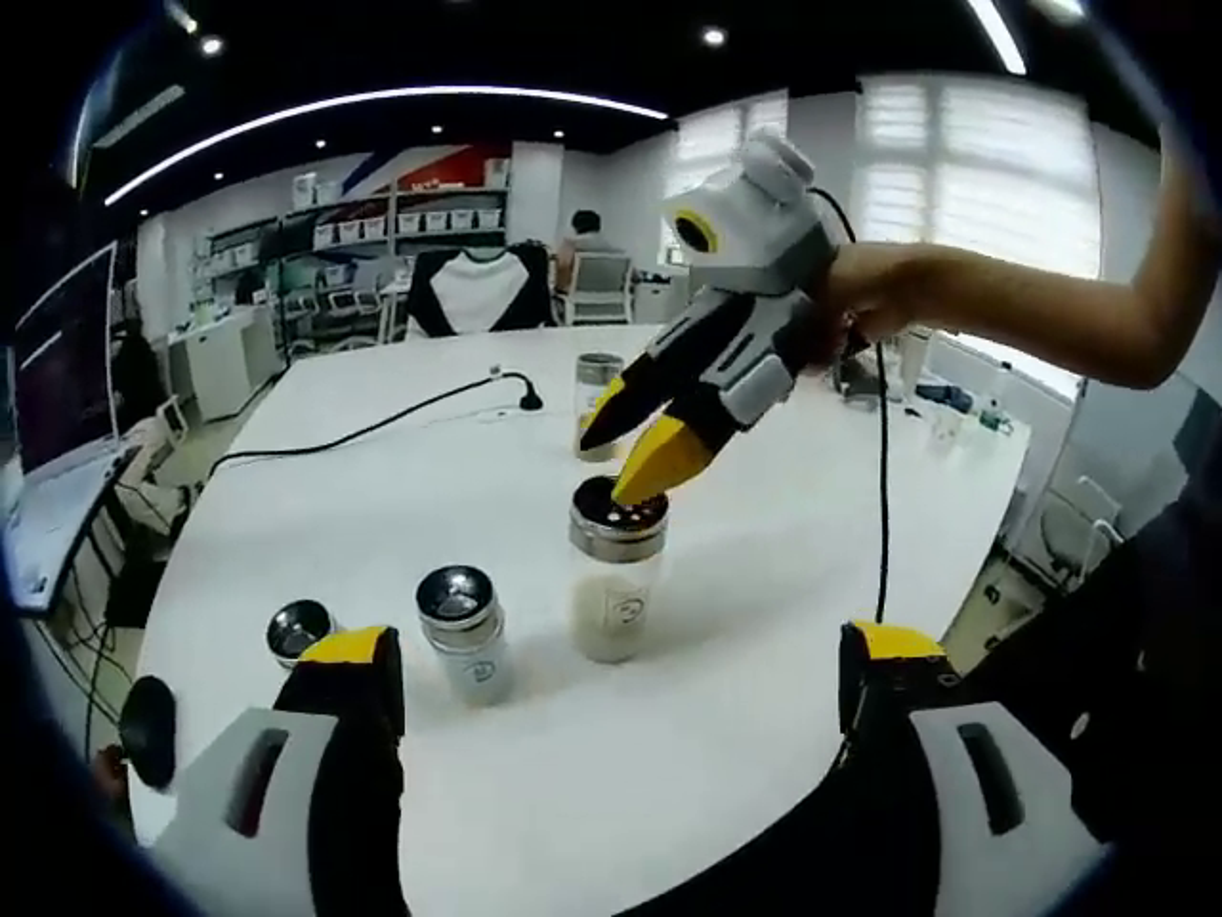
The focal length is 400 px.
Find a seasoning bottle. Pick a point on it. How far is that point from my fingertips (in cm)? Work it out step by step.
Where the fingertips would meet: pixel (616, 609), depth ≈ 12.4 cm
Seasoning bottle: pixel (617, 539), depth ≈ 19.7 cm
Forward = object depth - fingertip depth = 19.7 - 12.4 = 7.3 cm
Right of the fingertips ≈ -0.1 cm
Down from the fingertips ≈ -0.8 cm
Straight-line distance = √(forward² + right² + down²) = √(7.3² + (-0.1)² + (-0.8)²) = 7.3 cm
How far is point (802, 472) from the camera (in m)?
0.511
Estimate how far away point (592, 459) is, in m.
0.488
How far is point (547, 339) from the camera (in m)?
1.054
